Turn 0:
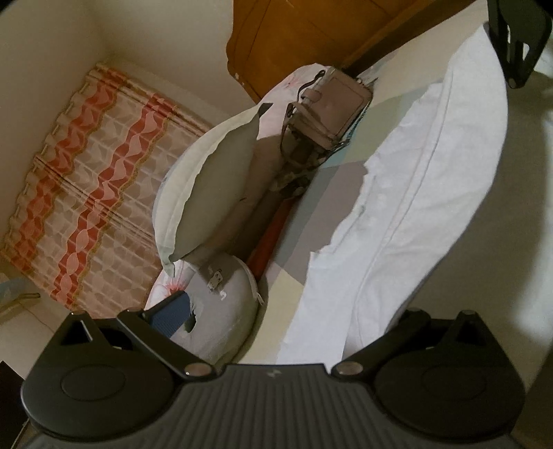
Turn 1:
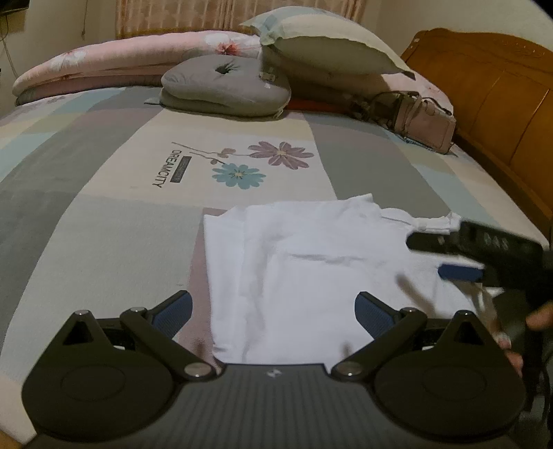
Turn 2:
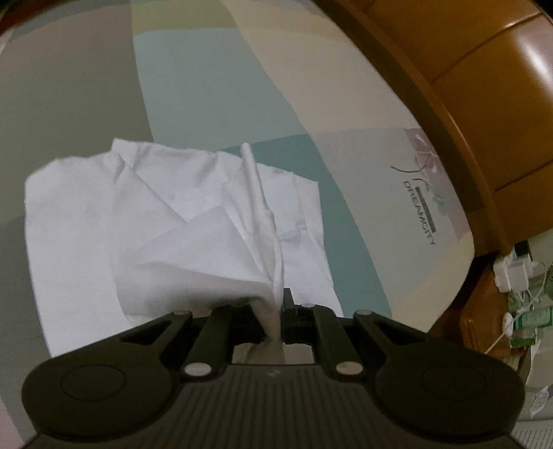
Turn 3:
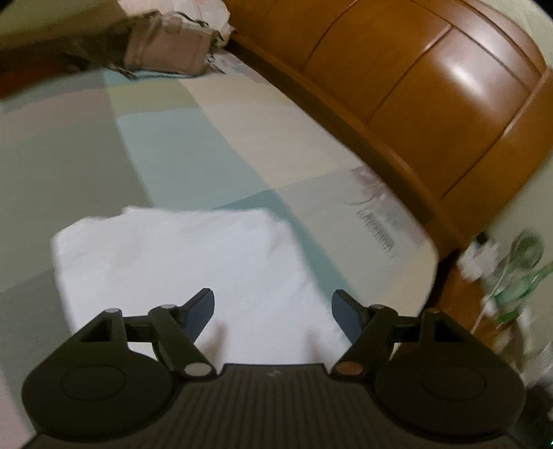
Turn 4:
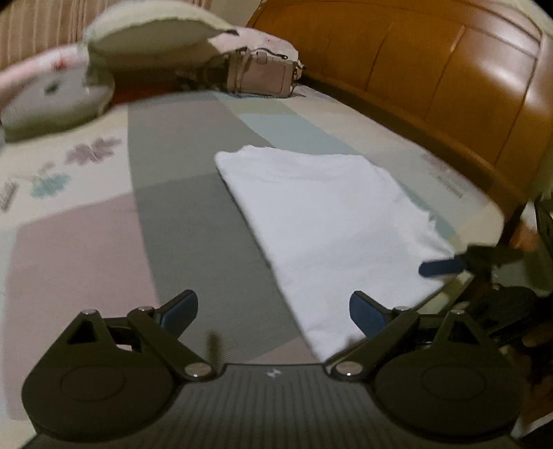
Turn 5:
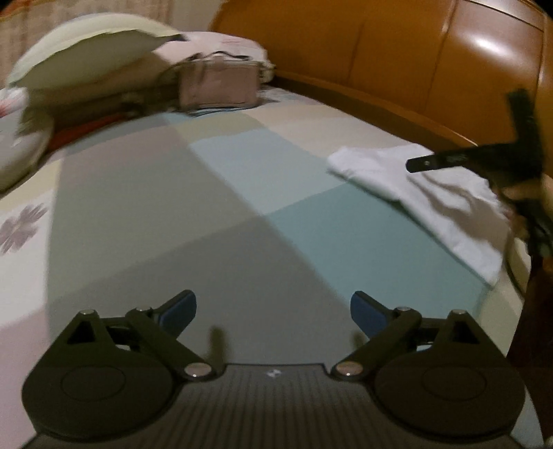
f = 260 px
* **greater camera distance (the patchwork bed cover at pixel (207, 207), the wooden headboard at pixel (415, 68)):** the wooden headboard
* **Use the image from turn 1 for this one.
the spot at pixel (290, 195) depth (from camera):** 13.1 in
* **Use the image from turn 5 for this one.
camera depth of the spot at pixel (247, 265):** 8.7 in
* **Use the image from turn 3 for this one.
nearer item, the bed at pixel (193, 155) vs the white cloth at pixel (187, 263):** the white cloth
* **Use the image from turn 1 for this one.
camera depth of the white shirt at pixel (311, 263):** 9.3 in
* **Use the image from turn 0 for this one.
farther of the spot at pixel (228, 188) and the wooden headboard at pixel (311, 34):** the wooden headboard at pixel (311, 34)
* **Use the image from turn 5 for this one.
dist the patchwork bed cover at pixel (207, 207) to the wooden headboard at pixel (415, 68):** 23.9 in
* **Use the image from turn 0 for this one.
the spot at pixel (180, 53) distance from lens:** 63.6 in
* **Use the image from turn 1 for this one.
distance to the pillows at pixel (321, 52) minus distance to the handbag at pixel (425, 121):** -3.9 in
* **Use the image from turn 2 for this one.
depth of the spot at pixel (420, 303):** 11.2 in
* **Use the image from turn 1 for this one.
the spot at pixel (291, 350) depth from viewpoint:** 6.7 in
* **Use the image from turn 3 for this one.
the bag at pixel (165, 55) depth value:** 17.8 in
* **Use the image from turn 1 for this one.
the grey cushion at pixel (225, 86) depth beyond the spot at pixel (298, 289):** 10.6 in
